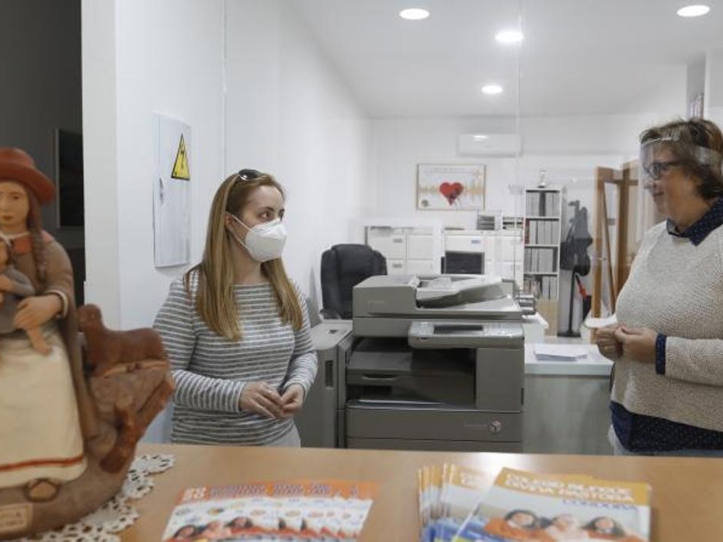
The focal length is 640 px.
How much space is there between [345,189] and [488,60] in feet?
3.49

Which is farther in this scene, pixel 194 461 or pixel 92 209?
pixel 92 209

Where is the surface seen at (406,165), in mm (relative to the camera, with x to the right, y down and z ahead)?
(254, -590, 3578)

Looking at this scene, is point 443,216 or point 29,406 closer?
point 29,406

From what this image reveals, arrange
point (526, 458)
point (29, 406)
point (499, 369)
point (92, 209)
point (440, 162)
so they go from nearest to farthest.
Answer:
point (29, 406) → point (526, 458) → point (92, 209) → point (499, 369) → point (440, 162)

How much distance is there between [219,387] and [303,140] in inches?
85.1

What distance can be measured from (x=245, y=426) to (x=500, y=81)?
2572 mm

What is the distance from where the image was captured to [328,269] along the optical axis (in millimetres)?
3520

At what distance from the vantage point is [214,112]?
2.54 meters

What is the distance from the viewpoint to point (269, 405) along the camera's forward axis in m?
1.42

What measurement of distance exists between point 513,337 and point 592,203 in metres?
1.30

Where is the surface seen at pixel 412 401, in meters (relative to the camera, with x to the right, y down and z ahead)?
(0.18, 0.45, 2.22)

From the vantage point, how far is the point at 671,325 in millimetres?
1426

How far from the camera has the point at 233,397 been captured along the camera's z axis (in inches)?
55.7

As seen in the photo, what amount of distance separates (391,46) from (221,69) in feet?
3.83

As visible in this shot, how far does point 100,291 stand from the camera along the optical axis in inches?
68.6

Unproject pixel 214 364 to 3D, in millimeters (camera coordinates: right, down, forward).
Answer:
(-336, 215, 1490)

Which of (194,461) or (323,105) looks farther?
(323,105)

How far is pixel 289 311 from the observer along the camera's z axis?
1.57 metres

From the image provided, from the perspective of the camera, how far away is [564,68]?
3.26 m

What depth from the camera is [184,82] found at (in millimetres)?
2185

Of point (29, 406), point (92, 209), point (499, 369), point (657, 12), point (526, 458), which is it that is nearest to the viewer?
point (29, 406)

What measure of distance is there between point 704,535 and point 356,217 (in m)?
2.99
